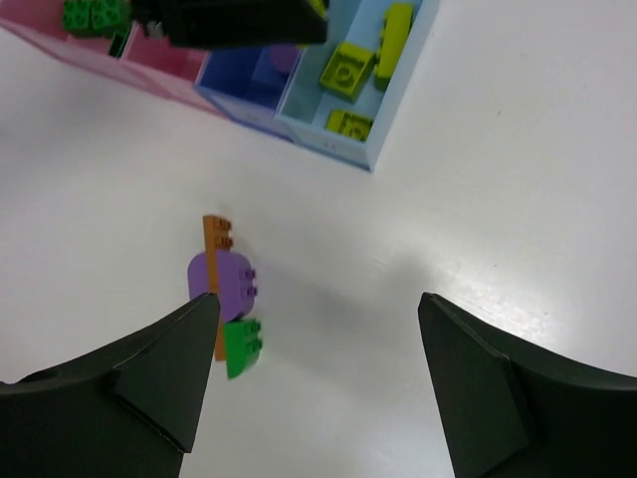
[request] On a slide of this picture viewed from its printed side, which way from the yellow-green lego at column 350, row 65 is the green brick at column 244, row 344, left or right?
[reply] Left
[request] Taking horizontal pixel position as a number rising toward the right, does the yellow-green lego at column 350, row 65 score higher than the purple lego at column 237, row 291?
[reply] Yes
